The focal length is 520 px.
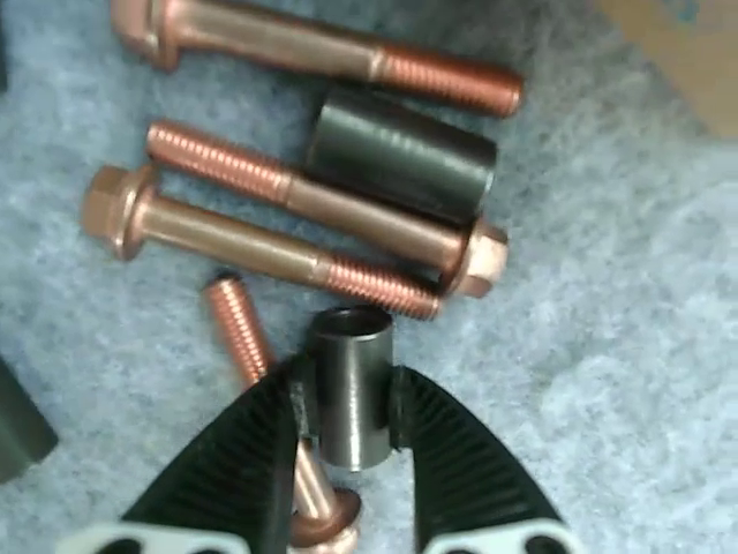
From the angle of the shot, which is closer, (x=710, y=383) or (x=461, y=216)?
(x=461, y=216)

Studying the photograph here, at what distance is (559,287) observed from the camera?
115 millimetres

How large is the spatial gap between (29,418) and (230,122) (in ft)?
0.27

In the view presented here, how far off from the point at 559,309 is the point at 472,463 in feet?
0.14

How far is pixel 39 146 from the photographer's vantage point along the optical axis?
0.10 m

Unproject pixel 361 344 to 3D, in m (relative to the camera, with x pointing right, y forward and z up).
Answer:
(-0.004, 0.103, -0.013)

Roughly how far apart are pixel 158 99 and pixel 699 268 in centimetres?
11.7

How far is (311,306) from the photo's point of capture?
116 millimetres

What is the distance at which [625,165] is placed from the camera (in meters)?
0.11

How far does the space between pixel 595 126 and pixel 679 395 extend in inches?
2.72

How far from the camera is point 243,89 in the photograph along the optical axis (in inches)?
3.93

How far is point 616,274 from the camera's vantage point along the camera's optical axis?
0.375ft

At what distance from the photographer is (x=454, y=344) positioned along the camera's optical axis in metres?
0.12

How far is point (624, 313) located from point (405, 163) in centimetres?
6.4

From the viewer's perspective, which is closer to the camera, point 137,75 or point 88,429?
point 137,75

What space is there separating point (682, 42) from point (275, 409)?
101 millimetres

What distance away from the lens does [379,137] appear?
90 millimetres

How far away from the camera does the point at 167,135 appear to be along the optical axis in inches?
3.78

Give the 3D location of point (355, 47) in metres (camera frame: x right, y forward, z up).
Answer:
(-0.005, 0.090, 0.040)

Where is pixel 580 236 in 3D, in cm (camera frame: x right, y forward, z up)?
(4.2, 11.1, 0.9)

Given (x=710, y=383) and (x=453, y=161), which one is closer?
(x=453, y=161)
